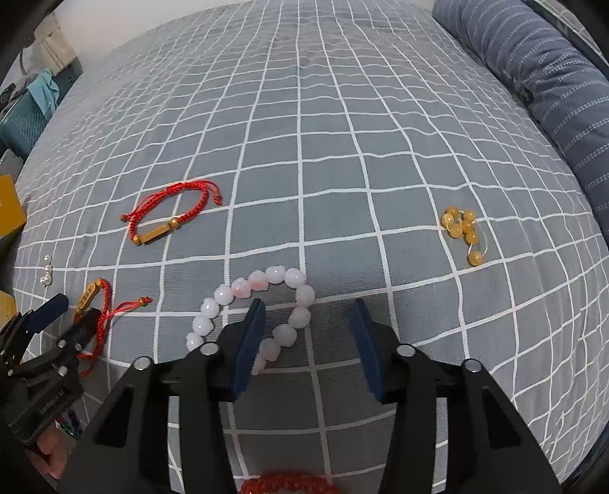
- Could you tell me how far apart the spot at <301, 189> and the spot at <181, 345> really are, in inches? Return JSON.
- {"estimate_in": 5.2}
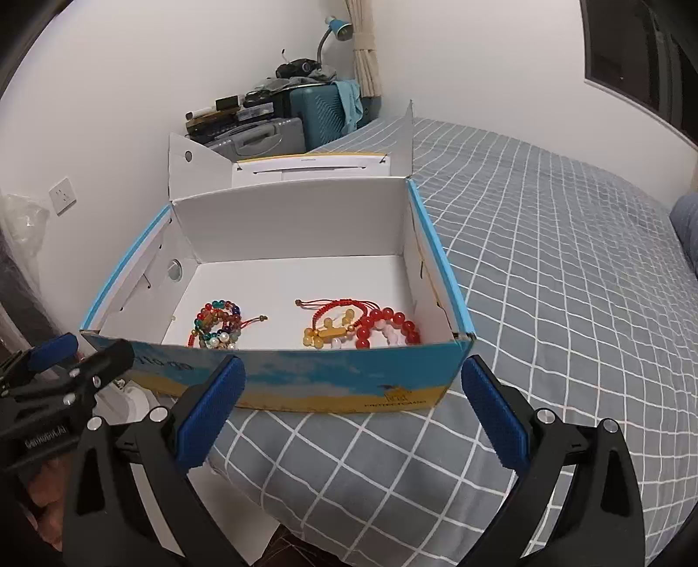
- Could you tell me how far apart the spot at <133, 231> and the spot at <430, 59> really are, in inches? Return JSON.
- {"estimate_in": 55.2}
